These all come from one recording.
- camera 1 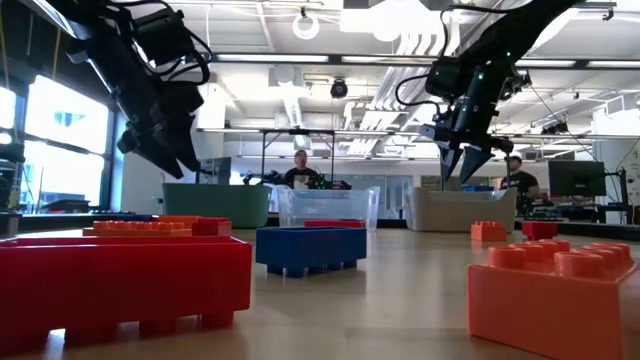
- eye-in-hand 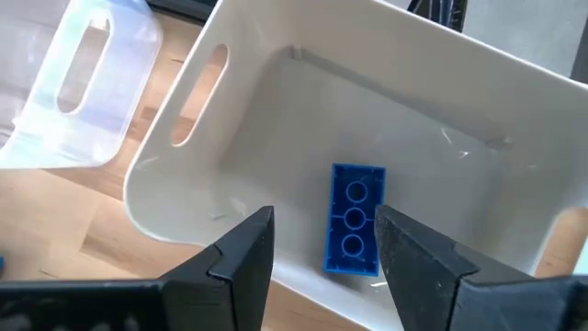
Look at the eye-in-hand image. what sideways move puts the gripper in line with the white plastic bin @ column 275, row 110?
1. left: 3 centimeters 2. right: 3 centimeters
1. left: 3 centimeters
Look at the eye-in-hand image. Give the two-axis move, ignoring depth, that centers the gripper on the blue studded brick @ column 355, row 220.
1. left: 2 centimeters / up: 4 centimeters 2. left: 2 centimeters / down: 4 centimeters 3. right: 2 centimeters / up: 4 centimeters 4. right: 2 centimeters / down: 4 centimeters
4. right: 2 centimeters / down: 4 centimeters
